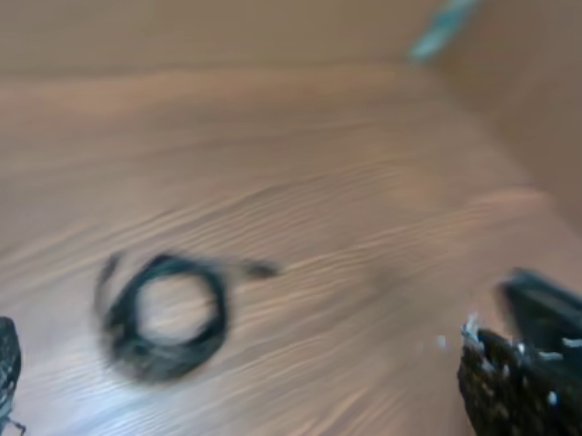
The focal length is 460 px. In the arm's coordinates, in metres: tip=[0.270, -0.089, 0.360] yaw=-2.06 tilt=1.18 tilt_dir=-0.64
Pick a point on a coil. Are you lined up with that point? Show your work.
Coil: pixel (163, 316)
Going straight down, the gripper lands: below the picture
Gap right in the picture ≈ 0.045 m
Gap up in the picture ≈ 0.168 m
Picture right, in the arm's axes = (cos(yaw), sin(yaw)) = (cos(-2.06), sin(-2.06)) = (-0.470, -0.883)
Picture up, in the arm's axes = (-sin(yaw), cos(yaw)) = (0.883, -0.470)
Move = gap right × picture right + gap up × picture up = 0.045 × (-0.470, -0.883) + 0.168 × (0.883, -0.470) = (0.127, -0.119) m
New position = tip + move = (0.270, -0.089) + (0.127, -0.119) = (0.397, -0.208) m
Distance to move = √(0.127² + (-0.119)²) = 0.174 m
Lined up (within 0.02 m)? 0.174 ≥ 0.02, so no
